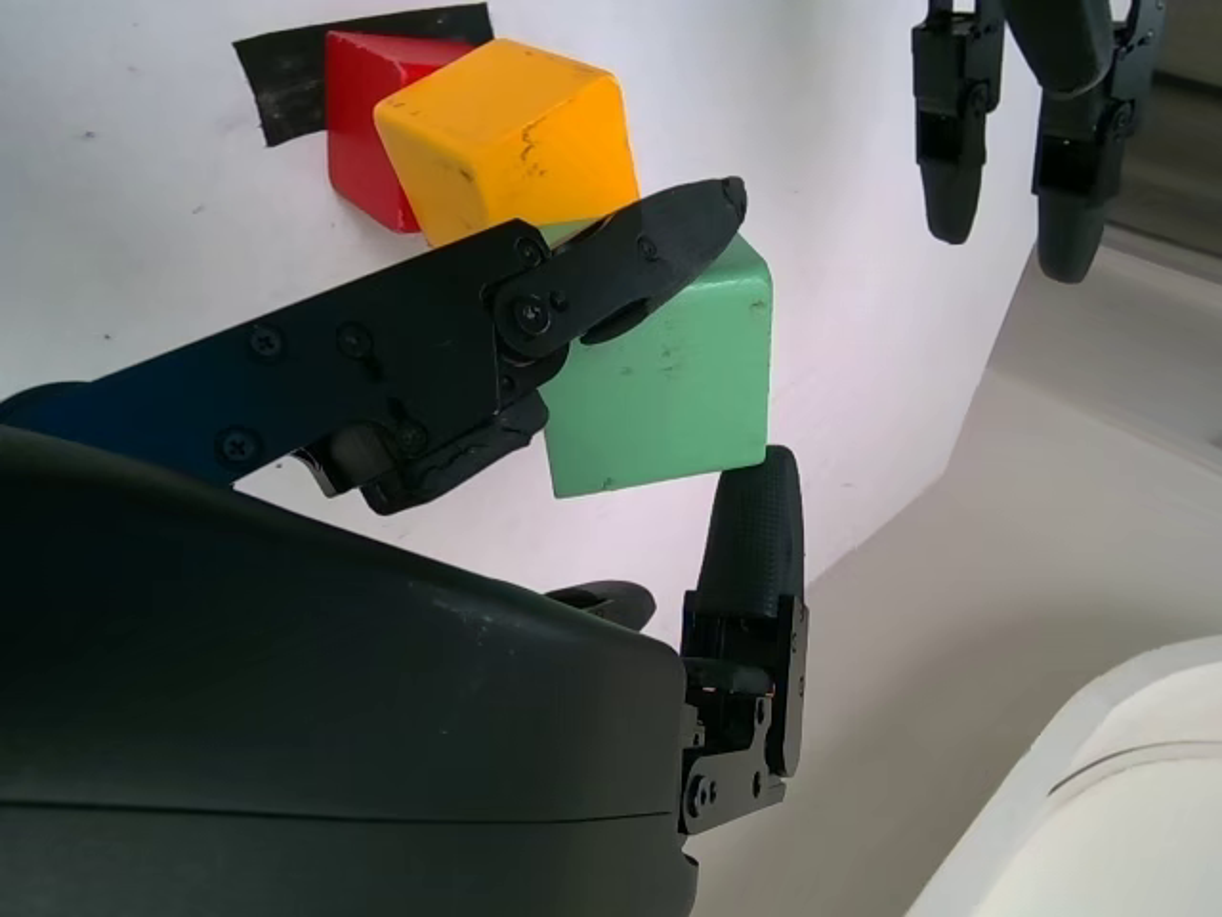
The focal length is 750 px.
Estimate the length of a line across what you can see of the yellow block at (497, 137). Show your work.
Actual span ≈ 5.8 cm
Opposite edges: (389, 156), (624, 115)
Span in pixels = √((624 - 389)² + (156 - 115)²) = 239 px
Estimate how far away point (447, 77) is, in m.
0.184
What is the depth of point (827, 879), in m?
0.662
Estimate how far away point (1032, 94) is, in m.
0.559
